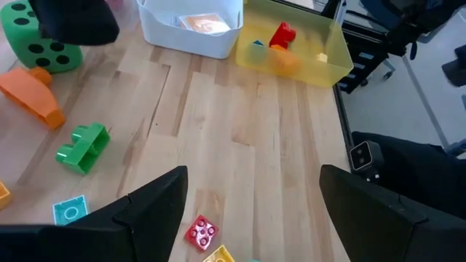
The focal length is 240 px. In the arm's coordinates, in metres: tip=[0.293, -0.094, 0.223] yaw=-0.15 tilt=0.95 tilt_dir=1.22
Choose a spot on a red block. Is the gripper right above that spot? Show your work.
Red block: pixel (199, 235)
Where the gripper would land: (195, 243)
Offset right in the picture ≈ 0.004 m
Offset up in the picture ≈ 0.009 m
Picture right, in the arm's axes = (cos(yaw), sin(yaw)) = (cos(-0.15), sin(-0.15)) = (0.989, -0.149)
Picture up, in the arm's axes = (-sin(yaw), cos(yaw)) = (0.149, 0.989)
Move = offset right * picture right + offset up * picture up = 0.004 * (0.989, -0.149) + 0.009 * (0.149, 0.989) = (0.005, 0.008) m
Target = tip + move = (0.293, -0.094) + (0.005, 0.008) = (0.298, -0.086) m
Length of the move = sqrt(0.005^2 + 0.008^2) = 0.009 m
Lined up (within 0.02 m)? 0.009 < 0.02, so yes
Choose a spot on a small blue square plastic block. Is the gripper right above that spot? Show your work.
Small blue square plastic block: pixel (70, 209)
Where the gripper would land: (195, 243)
Offset right in the picture ≈ -0.148 m
Offset up in the picture ≈ 0.028 m
Picture right, in the arm's axes = (cos(yaw), sin(yaw)) = (cos(-0.15), sin(-0.15)) = (0.989, -0.149)
Picture up, in the arm's axes = (-sin(yaw), cos(yaw)) = (0.149, 0.989)
Move = offset right * picture right + offset up * picture up = -0.148 * (0.989, -0.149) + 0.028 * (0.149, 0.989) = (-0.142, 0.050) m
Target = tip + move = (0.293, -0.094) + (-0.142, 0.050) = (0.151, -0.044) m
Length of the move = sqrt((-0.142)^2 + 0.050^2) = 0.151 m
Lined up (within 0.02 m)? 0.151 >= 0.02, so no
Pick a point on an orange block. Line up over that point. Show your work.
Orange block: pixel (23, 84)
Where the gripper would land: (195, 243)
Offset right in the picture ≈ -0.259 m
Offset up in the picture ≈ 0.189 m
Picture right, in the arm's axes = (cos(yaw), sin(yaw)) = (cos(-0.15), sin(-0.15)) = (0.989, -0.149)
Picture up, in the arm's axes = (-sin(yaw), cos(yaw)) = (0.149, 0.989)
Move = offset right * picture right + offset up * picture up = -0.259 * (0.989, -0.149) + 0.189 * (0.149, 0.989) = (-0.228, 0.226) m
Target = tip + move = (0.293, -0.094) + (-0.228, 0.226) = (0.065, 0.132) m
Length of the move = sqrt((-0.228)^2 + 0.226^2) = 0.321 m
Lined up before moving (within 0.02 m)? 0.321 >= 0.02, so no
